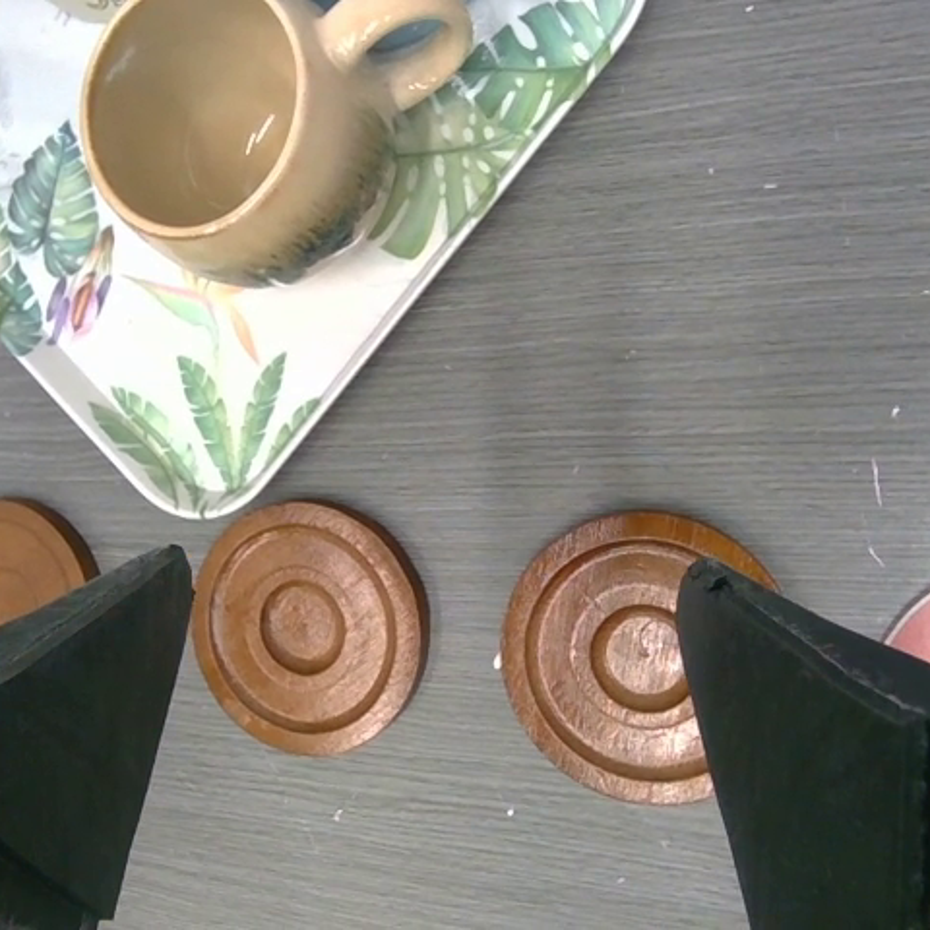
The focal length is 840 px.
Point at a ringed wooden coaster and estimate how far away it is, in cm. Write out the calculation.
Position in the image: (589, 630)
Opposite edges: (584, 784), (667, 513)
Size in the image = √((667 - 584)² + (784 - 513)²) = 283 px
Physical size ≈ 10.9 cm
Distance = focal length × physical size / size in the image = 840 × 10.9 / 283 = 32.4 cm
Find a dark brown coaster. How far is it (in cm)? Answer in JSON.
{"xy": [6, 557], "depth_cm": 40.9}
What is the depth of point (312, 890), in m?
0.372
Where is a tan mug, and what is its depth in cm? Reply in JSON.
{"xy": [241, 101], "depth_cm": 32.4}
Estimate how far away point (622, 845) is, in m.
0.326
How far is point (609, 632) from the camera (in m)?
0.318
